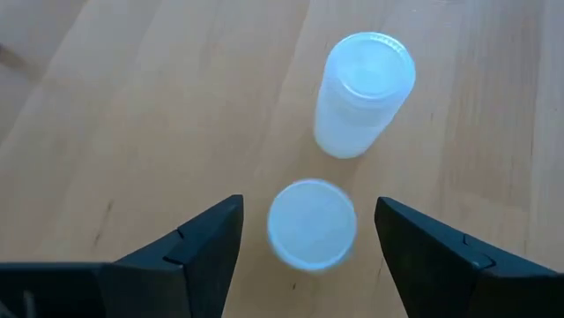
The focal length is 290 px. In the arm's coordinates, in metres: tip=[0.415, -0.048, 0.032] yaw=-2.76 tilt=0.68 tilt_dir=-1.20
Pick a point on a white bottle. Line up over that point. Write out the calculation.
White bottle: pixel (368, 75)
Going straight down, the gripper lands at: (310, 211)
Gap right in the picture ≈ 0.019 m
Gap up in the picture ≈ 0.043 m
Picture right, in the arm's axes = (cos(yaw), sin(yaw)) = (cos(-2.76), sin(-2.76)) = (-0.928, -0.372)
Picture up, in the arm's axes = (-sin(yaw), cos(yaw)) = (0.372, -0.928)
Move = gap right × picture right + gap up × picture up = 0.019 × (-0.928, -0.372) + 0.043 × (0.372, -0.928) = (-0.002, -0.047) m
Goal = tip + move = (0.415, -0.048) + (-0.002, -0.047) = (0.413, -0.095) m
Distance to move = √((-0.002)² + (-0.047)²) = 0.047 m
Lined up to begin with (within 0.02 m)? 0.047 ≥ 0.02, so no
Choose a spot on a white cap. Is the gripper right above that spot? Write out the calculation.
White cap: pixel (312, 216)
Going straight down, the gripper lands at: (310, 211)
Gap right in the picture ≈ -0.002 m
Gap up in the picture ≈ -0.005 m
Picture right, in the arm's axes = (cos(yaw), sin(yaw)) = (cos(-2.76), sin(-2.76)) = (-0.928, -0.372)
Picture up, in the arm's axes = (-sin(yaw), cos(yaw)) = (0.372, -0.928)
Move = gap right × picture right + gap up × picture up = -0.002 × (-0.928, -0.372) + (-0.005) × (0.372, -0.928) = (0.000, 0.005) m
Goal = tip + move = (0.415, -0.048) + (0.000, 0.005) = (0.415, -0.043) m
Distance to move = √(0.000² + 0.005²) = 0.005 m
Lined up (within 0.02 m)? 0.005 < 0.02, so yes
